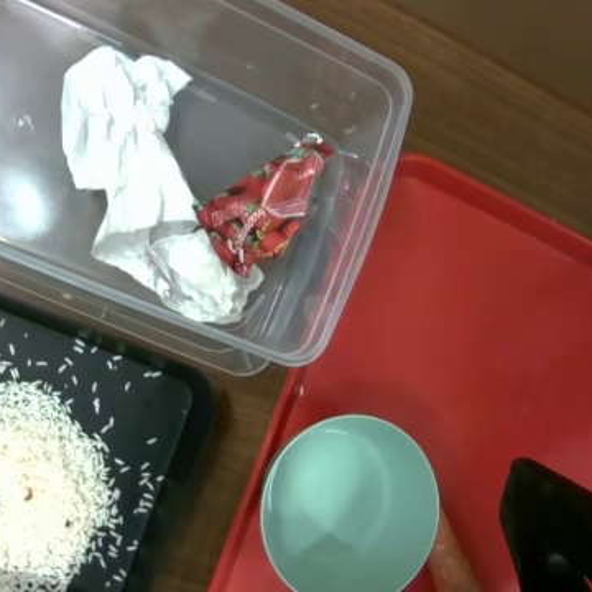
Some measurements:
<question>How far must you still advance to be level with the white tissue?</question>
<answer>about 286 mm</answer>
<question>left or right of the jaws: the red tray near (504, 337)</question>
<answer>right</answer>
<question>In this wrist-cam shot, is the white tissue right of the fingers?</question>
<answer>no</answer>
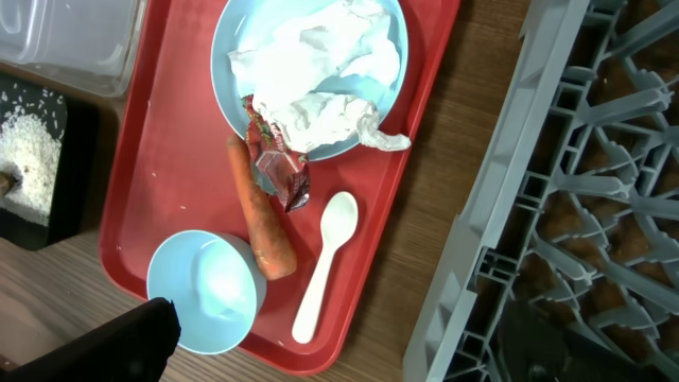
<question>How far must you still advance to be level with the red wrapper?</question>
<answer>about 216 mm</answer>
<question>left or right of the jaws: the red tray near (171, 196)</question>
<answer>left</answer>
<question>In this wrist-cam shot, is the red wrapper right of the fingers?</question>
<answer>no</answer>
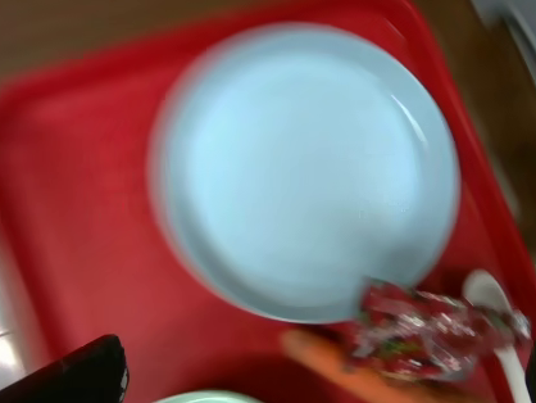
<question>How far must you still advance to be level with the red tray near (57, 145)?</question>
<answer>about 174 mm</answer>
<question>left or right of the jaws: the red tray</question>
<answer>left</answer>
